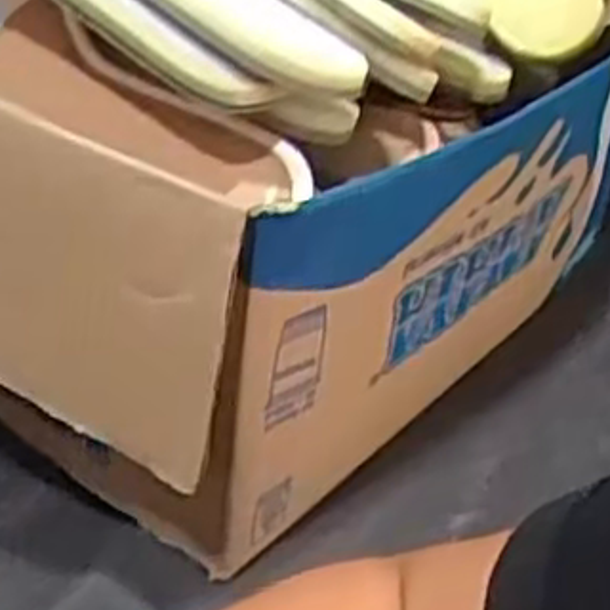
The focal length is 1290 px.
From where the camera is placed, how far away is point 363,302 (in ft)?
1.610

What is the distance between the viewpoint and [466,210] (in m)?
0.515

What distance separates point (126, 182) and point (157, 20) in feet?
0.199

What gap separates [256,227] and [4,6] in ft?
0.565

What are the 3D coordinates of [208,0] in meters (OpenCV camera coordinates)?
(-0.036, -0.112, 0.472)

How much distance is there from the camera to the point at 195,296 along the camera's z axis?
1.456 ft

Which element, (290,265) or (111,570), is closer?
(290,265)

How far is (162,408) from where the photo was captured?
18.33 inches

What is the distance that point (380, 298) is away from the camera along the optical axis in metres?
0.500

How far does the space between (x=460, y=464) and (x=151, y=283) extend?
0.203 m

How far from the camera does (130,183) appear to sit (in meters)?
0.443

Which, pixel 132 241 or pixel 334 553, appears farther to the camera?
pixel 334 553

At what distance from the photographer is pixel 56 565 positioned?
21.26 inches

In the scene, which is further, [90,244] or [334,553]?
[334,553]

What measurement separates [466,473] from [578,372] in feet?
0.312

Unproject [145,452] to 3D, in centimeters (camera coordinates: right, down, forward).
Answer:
(-5.9, 5.4, 47.6)

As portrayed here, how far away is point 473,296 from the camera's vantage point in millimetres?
574

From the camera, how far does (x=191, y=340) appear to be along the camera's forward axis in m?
0.451

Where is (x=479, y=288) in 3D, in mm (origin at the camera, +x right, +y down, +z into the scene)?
(77, -7, 575)

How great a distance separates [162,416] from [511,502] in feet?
0.624

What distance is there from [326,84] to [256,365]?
0.339 feet
